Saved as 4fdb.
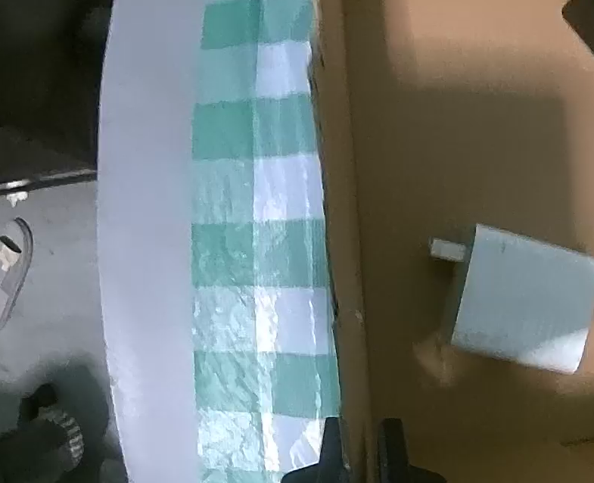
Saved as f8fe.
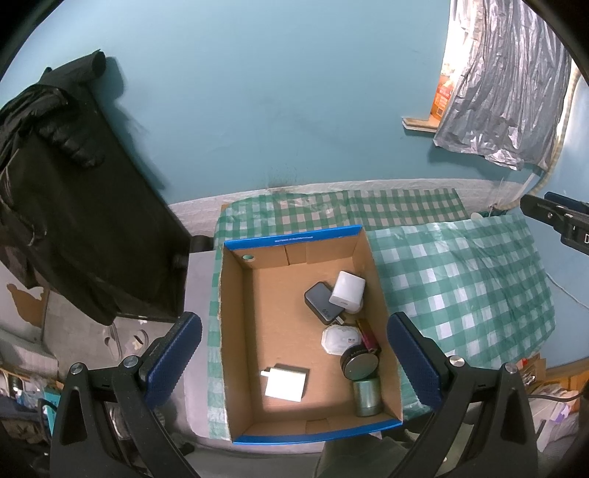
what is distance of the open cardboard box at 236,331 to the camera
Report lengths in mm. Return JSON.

{"value_mm": 334}

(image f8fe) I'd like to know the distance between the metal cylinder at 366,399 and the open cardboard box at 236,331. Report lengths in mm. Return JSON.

{"value_mm": 234}

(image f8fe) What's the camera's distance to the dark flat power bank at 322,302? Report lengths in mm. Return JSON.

{"value_mm": 359}

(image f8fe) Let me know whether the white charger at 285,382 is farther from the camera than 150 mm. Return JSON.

{"value": true}

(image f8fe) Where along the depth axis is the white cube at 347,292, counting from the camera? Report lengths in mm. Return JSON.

{"value_mm": 339}

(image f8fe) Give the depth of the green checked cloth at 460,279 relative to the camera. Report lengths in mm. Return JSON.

{"value_mm": 384}

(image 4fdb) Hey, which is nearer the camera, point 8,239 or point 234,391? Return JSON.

{"value": "point 234,391"}

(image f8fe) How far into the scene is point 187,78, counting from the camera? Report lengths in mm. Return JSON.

{"value_mm": 456}

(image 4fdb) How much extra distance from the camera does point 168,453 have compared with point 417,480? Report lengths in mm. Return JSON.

{"value_mm": 125}

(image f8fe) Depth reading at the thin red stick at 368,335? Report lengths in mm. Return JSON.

{"value_mm": 327}

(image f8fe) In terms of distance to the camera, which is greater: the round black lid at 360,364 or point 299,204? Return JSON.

{"value": "point 299,204"}

